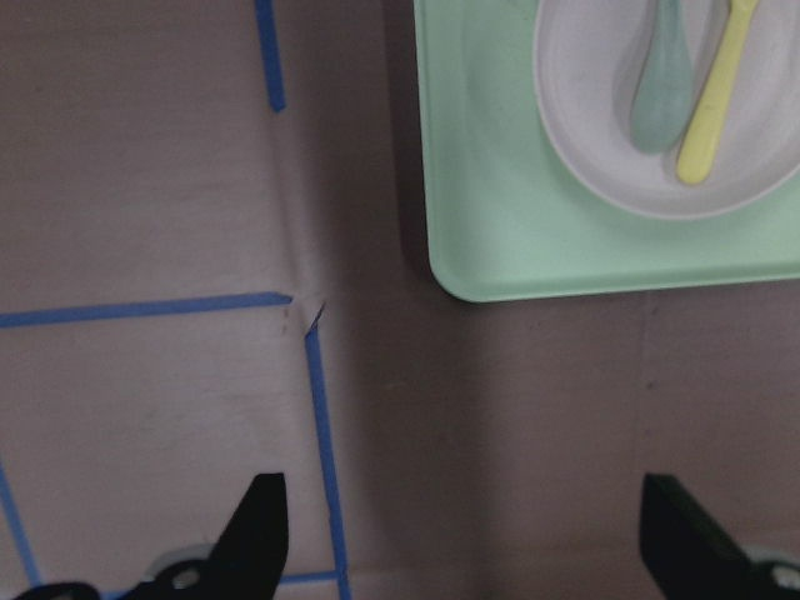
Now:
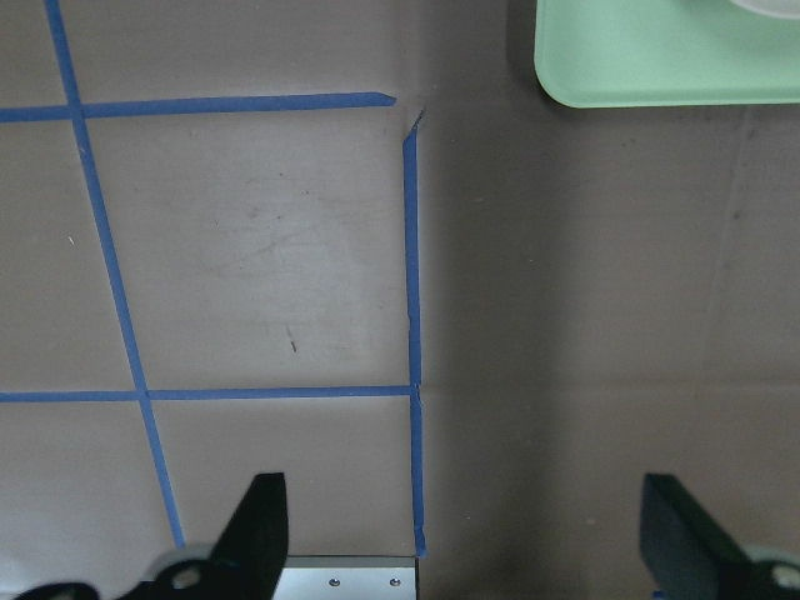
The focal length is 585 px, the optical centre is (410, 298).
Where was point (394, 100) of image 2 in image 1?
[291, 299]
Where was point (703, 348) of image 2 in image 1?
[631, 511]
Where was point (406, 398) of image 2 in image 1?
[333, 583]
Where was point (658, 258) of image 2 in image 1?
[576, 430]
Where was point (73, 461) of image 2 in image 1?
out of view
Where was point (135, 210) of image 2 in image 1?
[20, 419]
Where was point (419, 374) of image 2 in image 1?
[345, 558]
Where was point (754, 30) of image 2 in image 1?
[647, 218]
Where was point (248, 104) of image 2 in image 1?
[136, 310]
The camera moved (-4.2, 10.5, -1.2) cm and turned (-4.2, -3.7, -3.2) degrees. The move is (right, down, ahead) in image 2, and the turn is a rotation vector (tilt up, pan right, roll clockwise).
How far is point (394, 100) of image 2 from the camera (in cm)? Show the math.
Match in image 1: (291, 299)
Lens distortion: small
Corrected for the turn = (291, 299) rotated by (4.2, 3.7, 3.2) degrees = (331, 251)
Shift in y = 251 - 100 = 151 px
Pixels from centre = 251 - 298 = -47 px
Depth = (focal length · move down - pixels from centre · move ahead) / shift = (585 · 10.5 - (-47) · (-1.2)) / 151 = (6142.5 - 56.4) / 151 = 6086.1 / 151 = 40.3 cm
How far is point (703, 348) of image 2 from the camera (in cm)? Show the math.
Match in image 1: (631, 511)
Lens distortion: small
Corrected for the turn = (631, 511) rotated by (4.2, 3.7, 3.2) degrees = (658, 481)
Shift in y = 481 - 348 = 133 px
Pixels from centre = 481 - 298 = 183 px
Depth = (focal length · move down - pixels from centre · move ahead) / shift = (585 · 10.5 - 183 · (-1.2)) / 133 = (6142.5 - (-219.6)) / 133 = 6362.1 / 133 = 47.8 cm
